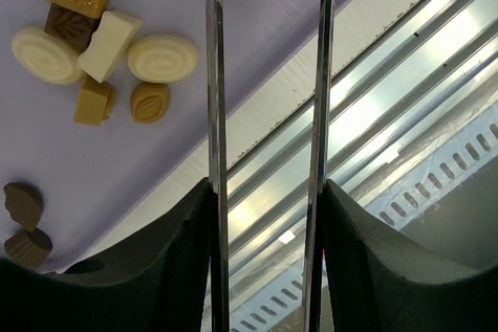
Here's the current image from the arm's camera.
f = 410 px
The distance separating the brown chocolate at pixel [70, 26] from the fingertips is 135 mm.
The distance separating the tan oval chocolate at pixel [150, 100] from the fingertips is 110 mm.
